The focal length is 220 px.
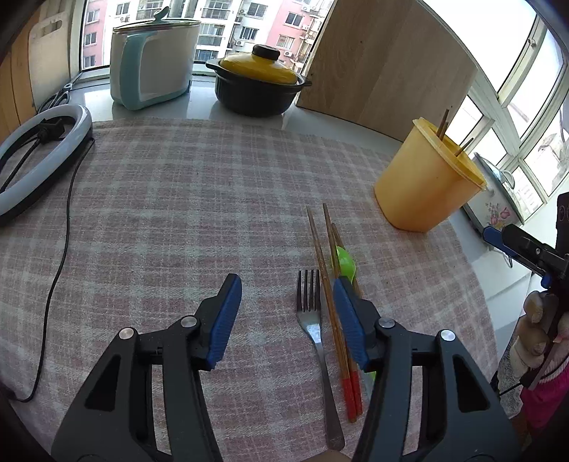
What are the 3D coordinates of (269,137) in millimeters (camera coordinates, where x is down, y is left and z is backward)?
(-136, 25, -323)

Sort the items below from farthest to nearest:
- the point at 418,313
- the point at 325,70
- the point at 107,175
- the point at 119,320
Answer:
1. the point at 325,70
2. the point at 418,313
3. the point at 107,175
4. the point at 119,320

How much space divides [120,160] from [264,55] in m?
0.278

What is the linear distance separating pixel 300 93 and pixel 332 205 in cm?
30.2

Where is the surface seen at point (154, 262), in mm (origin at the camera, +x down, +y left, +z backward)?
(33, 112, -161)

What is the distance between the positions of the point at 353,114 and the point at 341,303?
1.706 feet

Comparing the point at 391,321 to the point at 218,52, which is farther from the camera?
the point at 218,52

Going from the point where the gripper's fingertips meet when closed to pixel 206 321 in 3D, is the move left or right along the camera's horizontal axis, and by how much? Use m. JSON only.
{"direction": "left", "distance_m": 0.031}

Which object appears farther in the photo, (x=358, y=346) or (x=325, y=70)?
(x=325, y=70)

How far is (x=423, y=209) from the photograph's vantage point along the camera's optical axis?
0.841ft

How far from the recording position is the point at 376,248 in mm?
258

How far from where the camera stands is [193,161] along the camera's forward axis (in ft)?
0.791

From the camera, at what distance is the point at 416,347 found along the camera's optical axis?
0.203ft

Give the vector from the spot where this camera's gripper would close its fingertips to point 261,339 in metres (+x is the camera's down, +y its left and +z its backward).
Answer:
(0.057, 0.019, -0.027)

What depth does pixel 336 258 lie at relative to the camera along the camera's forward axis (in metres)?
0.221

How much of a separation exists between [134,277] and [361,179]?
1.106 feet

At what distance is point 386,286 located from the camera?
22.9 cm

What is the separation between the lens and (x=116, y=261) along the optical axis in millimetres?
147

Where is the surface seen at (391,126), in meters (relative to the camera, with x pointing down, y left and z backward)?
(-0.281, -0.304, -0.530)

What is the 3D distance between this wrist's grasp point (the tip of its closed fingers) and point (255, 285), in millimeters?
61

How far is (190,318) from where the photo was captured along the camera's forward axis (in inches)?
2.92

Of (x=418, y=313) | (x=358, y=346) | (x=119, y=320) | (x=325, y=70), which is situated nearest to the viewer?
(x=358, y=346)

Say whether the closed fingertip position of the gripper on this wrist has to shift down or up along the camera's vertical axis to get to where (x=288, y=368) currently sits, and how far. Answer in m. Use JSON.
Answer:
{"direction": "down", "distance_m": 0.081}

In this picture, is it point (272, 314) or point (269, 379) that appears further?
point (272, 314)

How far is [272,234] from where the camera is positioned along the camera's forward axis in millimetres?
220

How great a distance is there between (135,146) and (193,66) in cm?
32.7

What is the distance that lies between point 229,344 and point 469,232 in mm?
585
